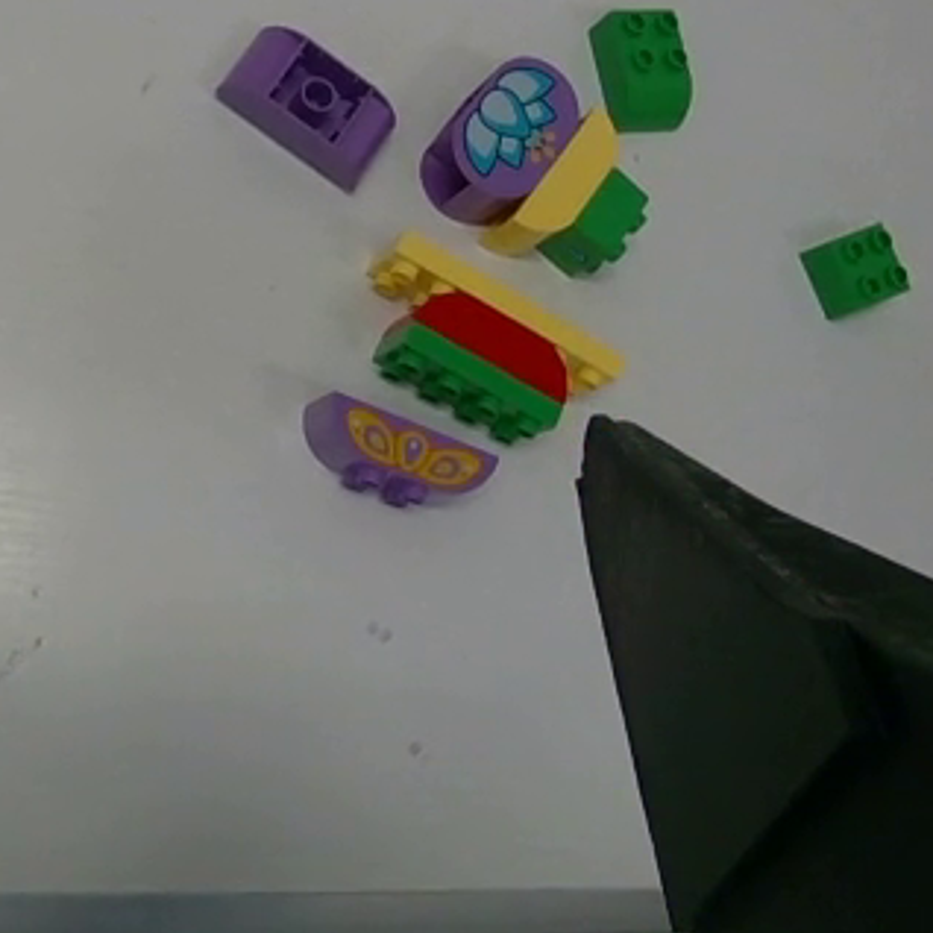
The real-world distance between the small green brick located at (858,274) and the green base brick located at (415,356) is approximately 213mm.
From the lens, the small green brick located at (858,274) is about 481mm away.
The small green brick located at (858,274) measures 37mm across.
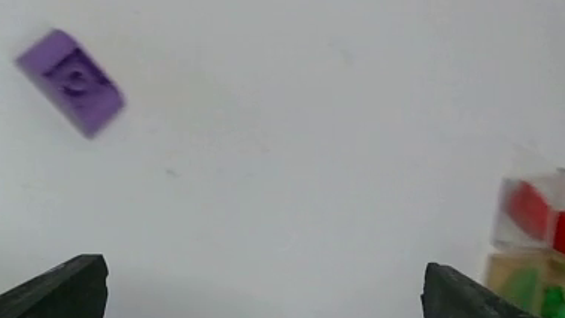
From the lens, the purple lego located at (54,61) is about 343mm away.
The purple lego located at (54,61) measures 34mm across.
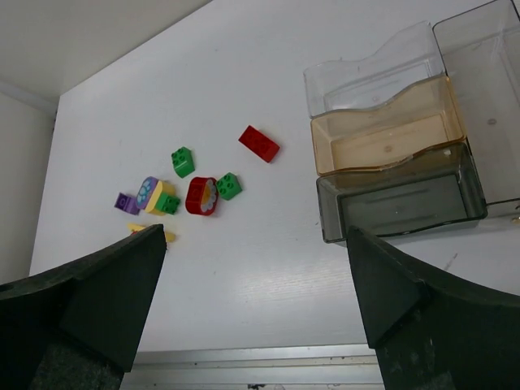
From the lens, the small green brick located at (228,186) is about 501mm away.
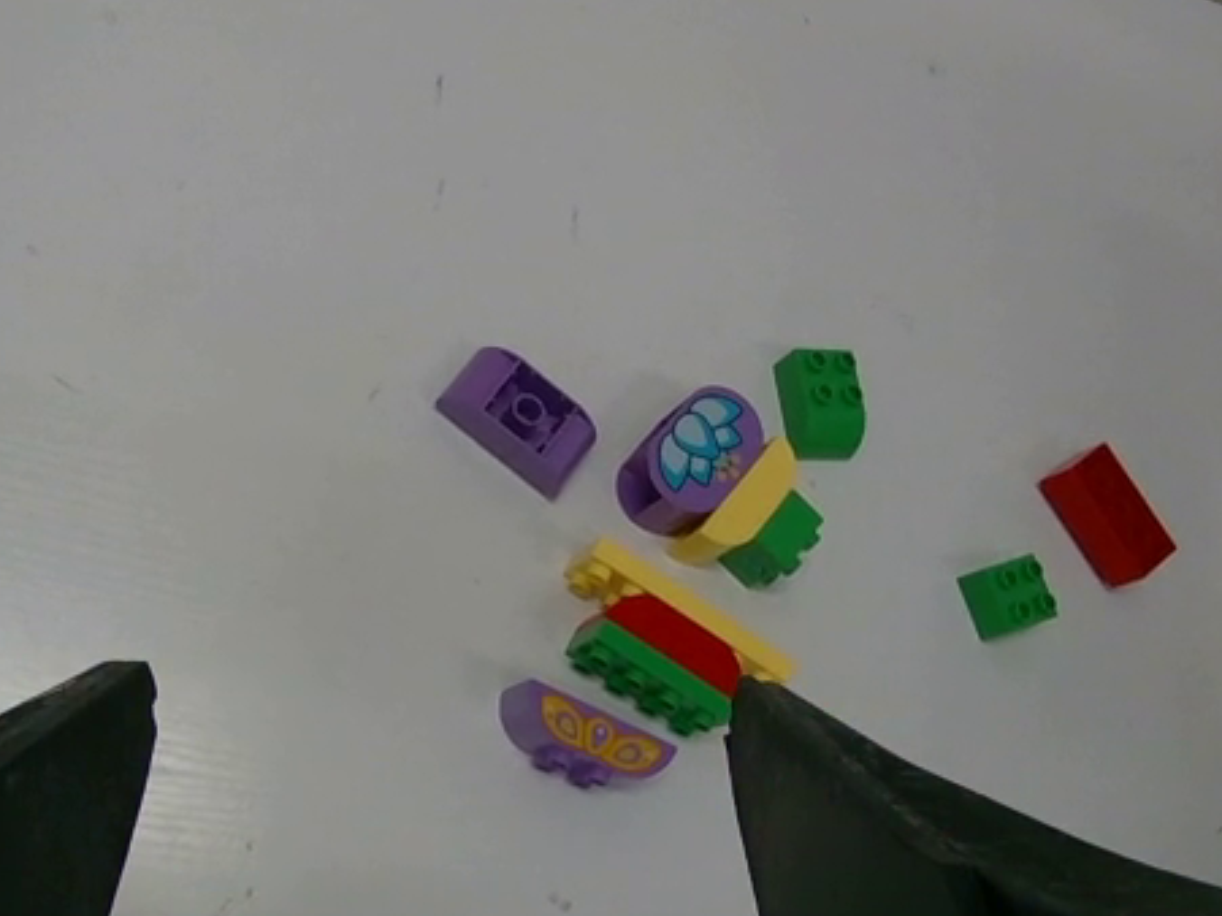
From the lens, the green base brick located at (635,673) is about 403mm away.
